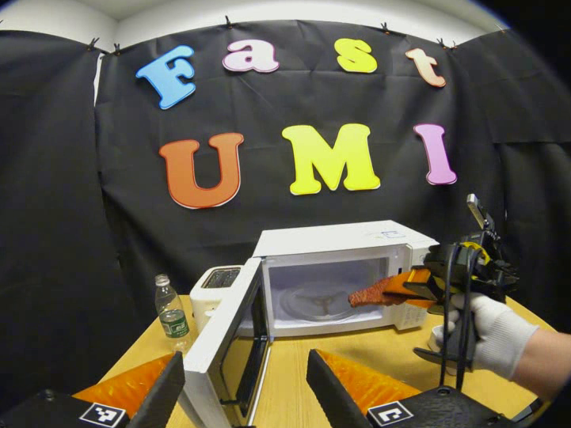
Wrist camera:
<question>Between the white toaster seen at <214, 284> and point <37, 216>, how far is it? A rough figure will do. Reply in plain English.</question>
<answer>Taking depth into account, point <37, 216> and the white toaster seen at <214, 284> are 60 cm apart.</answer>
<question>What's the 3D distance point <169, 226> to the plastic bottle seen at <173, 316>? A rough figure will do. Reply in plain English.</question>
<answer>The 3D distance between point <169, 226> and the plastic bottle seen at <173, 316> comes to 45 cm.</answer>
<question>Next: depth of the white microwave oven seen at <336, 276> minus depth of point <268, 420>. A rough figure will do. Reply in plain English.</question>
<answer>Along the viewing axis, the white microwave oven seen at <336, 276> lies beyond point <268, 420> by 42 cm.</answer>
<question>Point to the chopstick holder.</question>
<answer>I can't find the chopstick holder in this picture.</answer>
